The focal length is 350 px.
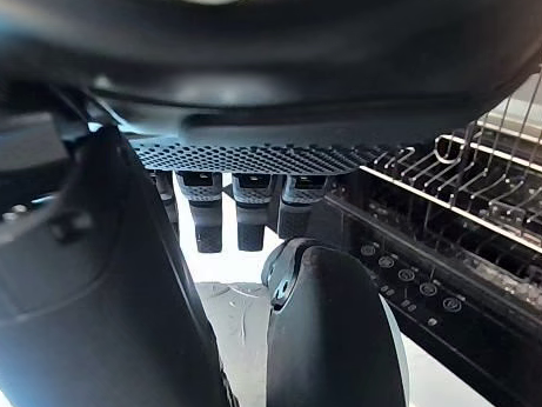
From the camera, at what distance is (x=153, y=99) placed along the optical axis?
0.05 m

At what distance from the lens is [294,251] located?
0.416 ft

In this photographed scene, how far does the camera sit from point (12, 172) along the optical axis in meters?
0.05

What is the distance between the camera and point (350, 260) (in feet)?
0.36

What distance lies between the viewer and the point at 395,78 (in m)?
0.05

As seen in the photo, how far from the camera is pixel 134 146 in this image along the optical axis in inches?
2.61

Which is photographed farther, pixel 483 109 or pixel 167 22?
pixel 483 109

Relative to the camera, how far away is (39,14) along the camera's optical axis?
39 millimetres

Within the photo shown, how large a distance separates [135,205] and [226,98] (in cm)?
2.3

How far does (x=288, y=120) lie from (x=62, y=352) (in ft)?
0.16

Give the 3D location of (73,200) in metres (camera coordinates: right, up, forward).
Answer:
(-0.027, 0.000, 0.047)

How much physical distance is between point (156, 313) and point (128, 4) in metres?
0.04

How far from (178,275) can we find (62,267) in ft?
0.07

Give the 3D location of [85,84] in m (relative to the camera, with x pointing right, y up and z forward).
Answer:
(-0.024, 0.015, 0.046)

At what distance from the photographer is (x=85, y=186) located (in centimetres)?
4.9

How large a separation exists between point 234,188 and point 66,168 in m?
0.10

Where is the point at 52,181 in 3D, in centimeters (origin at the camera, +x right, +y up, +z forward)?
(-3.2, 0.3, 4.9)

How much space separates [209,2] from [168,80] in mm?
10

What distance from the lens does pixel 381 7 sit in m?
0.04
